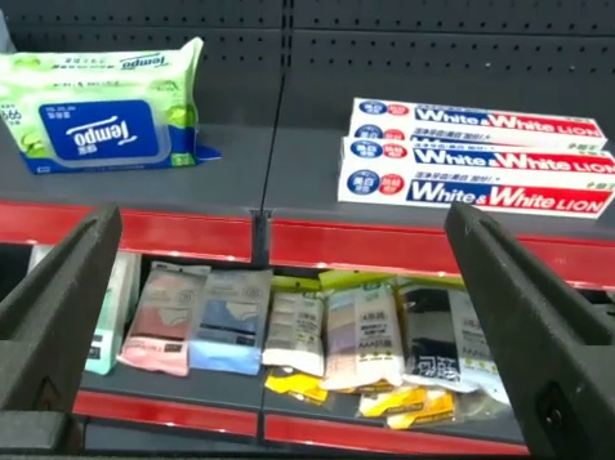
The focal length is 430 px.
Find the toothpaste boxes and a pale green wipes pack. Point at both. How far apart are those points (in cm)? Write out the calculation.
Toothpaste boxes: at (478, 155), depth ≈ 33.1 cm
Pale green wipes pack: at (89, 110), depth ≈ 35.5 cm
Gap in the image plane ≈ 31.4 cm
Depth gap = 35.5 - 33.1 = 2.4 cm
Distance = √(gap in the image plane² + depth gap²) = √(31.4² + 2.4²) = 31.5 cm
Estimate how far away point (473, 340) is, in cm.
60.0
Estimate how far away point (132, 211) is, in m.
0.368
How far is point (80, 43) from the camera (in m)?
0.568
